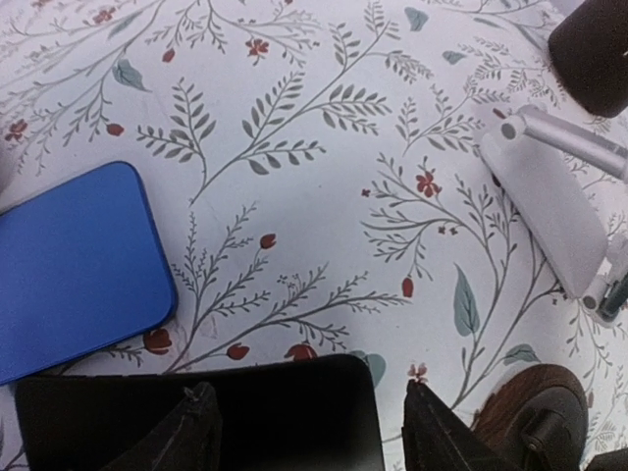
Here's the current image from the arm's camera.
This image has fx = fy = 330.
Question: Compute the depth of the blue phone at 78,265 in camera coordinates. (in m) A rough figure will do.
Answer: 0.11 m

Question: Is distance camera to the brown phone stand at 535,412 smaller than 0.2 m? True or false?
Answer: true

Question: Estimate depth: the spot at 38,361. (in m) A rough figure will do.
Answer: 0.09 m

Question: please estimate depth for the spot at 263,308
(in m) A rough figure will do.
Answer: 0.12 m

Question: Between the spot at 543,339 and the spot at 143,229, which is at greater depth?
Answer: the spot at 543,339

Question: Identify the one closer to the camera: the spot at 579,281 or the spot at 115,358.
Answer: the spot at 115,358

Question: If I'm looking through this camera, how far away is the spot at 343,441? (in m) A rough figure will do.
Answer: 0.11 m

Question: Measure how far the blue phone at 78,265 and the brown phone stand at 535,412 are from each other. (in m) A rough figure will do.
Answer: 0.21 m

